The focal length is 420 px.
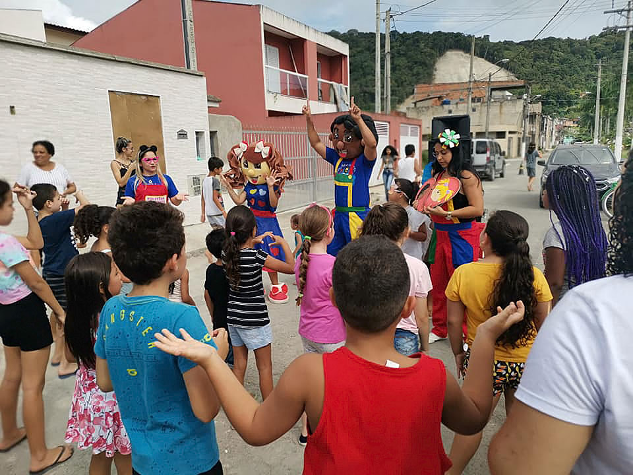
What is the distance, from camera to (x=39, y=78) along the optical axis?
6.76 metres

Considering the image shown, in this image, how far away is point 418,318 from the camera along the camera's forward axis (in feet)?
9.17

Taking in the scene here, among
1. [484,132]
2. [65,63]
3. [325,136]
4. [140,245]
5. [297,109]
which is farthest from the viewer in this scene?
[484,132]

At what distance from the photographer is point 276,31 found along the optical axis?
1675cm

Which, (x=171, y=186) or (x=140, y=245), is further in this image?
(x=171, y=186)

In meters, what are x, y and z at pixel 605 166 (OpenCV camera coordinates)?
(7.51, -1.84, 10.97)

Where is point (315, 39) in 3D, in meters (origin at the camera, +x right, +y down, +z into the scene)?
(-0.04, -8.69, 18.52)

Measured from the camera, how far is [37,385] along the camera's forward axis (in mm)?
2545

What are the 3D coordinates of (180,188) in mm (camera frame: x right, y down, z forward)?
(-2935, -1064, 9148)

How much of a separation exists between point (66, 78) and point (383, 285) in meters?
7.82

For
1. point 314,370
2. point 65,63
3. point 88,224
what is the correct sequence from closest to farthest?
point 314,370 < point 88,224 < point 65,63

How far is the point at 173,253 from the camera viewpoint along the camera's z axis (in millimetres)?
1600

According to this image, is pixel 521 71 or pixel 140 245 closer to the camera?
pixel 140 245

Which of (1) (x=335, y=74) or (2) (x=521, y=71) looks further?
(2) (x=521, y=71)

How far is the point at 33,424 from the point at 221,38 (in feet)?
53.6

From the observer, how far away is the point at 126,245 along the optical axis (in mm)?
1541

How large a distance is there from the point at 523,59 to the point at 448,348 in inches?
2252

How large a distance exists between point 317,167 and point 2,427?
1107cm

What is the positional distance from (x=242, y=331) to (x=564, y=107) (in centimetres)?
6772

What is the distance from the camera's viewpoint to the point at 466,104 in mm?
44031

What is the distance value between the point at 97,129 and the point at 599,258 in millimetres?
7847

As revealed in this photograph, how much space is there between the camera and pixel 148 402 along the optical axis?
154cm

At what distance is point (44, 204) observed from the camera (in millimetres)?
3475
